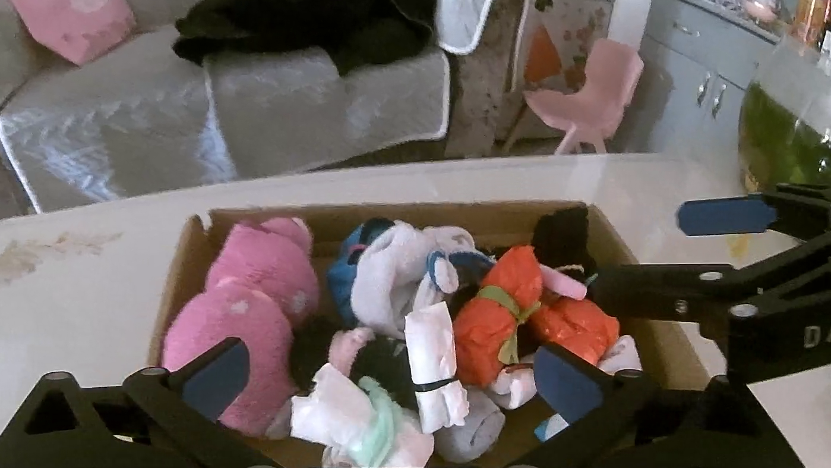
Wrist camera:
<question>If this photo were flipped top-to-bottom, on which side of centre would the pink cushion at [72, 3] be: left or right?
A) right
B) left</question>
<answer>B</answer>
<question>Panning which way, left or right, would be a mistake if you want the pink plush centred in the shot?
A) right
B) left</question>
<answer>A</answer>
